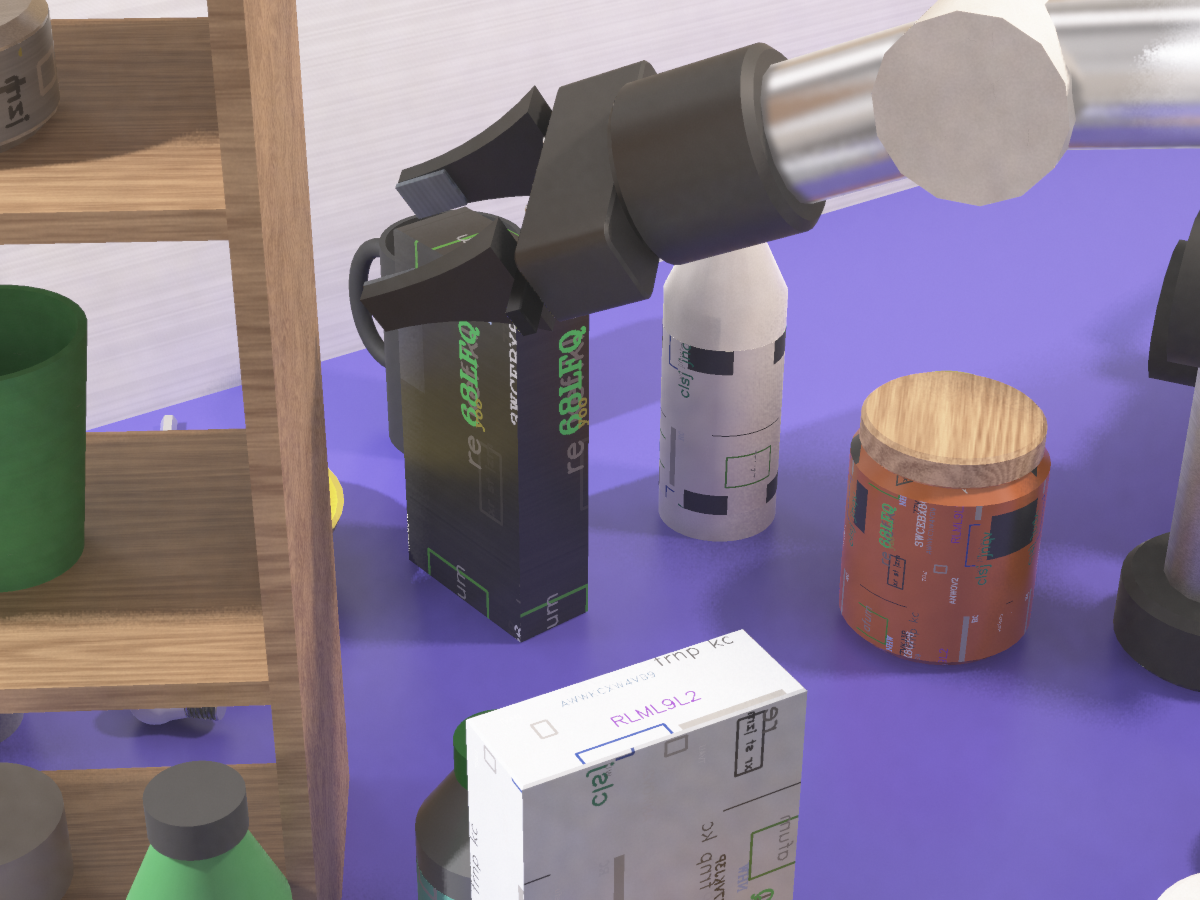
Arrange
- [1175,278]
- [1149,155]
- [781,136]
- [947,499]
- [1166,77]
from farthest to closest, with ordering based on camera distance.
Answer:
1. [1149,155]
2. [1175,278]
3. [947,499]
4. [781,136]
5. [1166,77]

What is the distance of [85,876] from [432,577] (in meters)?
0.243

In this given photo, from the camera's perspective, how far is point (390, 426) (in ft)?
3.545

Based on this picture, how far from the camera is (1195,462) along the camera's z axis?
0.881 metres

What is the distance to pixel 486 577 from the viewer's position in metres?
0.938

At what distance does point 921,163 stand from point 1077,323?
0.594 m

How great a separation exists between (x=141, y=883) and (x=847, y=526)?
15.53 inches

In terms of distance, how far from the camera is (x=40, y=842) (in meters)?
0.759

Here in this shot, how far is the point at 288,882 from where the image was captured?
2.224 feet

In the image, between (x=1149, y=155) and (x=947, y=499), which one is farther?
(x=1149, y=155)

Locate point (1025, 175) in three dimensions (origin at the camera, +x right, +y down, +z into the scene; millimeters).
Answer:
(126, -81, 625)

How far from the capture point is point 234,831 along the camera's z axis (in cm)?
61.9

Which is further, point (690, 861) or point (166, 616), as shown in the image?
point (166, 616)

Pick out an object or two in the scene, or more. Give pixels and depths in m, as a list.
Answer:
- bottle [722, 394]: 0.966 m

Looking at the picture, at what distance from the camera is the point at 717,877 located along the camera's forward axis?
63.0cm

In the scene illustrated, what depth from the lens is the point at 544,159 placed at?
71.1cm

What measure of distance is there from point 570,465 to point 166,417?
0.280m

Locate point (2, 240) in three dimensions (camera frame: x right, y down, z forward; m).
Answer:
(-0.158, -0.056, 0.559)
